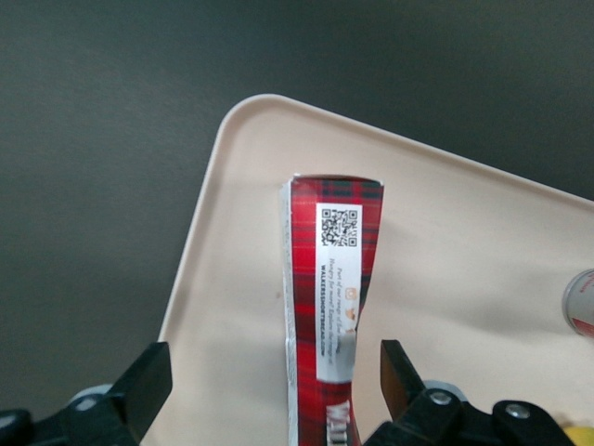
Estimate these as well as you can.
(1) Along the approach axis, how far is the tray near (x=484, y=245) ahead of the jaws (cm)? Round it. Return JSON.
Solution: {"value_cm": 11}
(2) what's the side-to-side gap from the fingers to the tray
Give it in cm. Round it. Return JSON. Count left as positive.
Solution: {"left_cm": -15}
